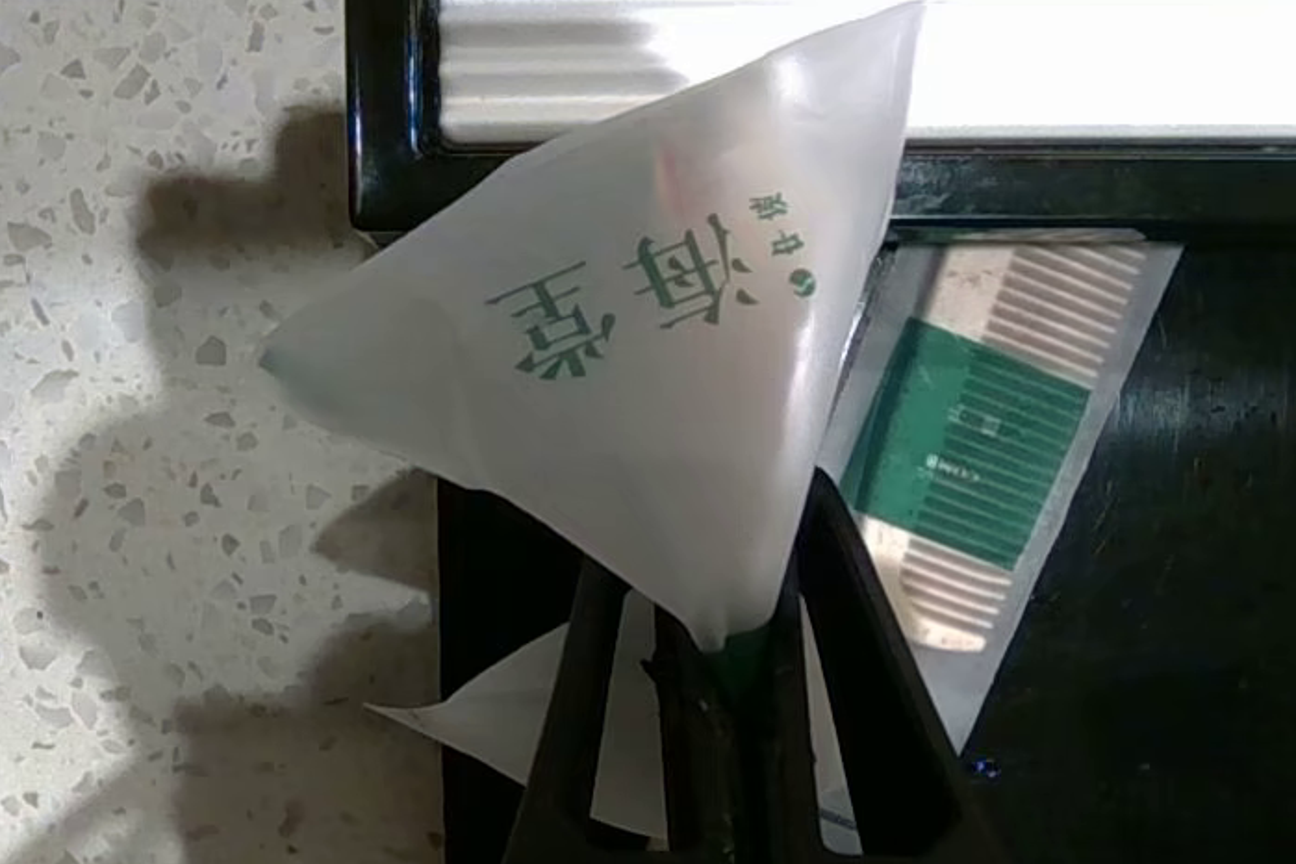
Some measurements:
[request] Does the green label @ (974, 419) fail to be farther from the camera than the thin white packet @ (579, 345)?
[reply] No.
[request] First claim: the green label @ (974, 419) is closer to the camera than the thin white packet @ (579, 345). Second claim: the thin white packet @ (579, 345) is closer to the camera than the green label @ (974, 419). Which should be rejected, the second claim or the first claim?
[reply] The first claim.
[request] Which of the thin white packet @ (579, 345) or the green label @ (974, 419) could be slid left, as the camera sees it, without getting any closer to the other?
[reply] The thin white packet.
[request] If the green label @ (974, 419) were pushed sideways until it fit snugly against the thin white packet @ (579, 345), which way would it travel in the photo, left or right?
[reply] Left.
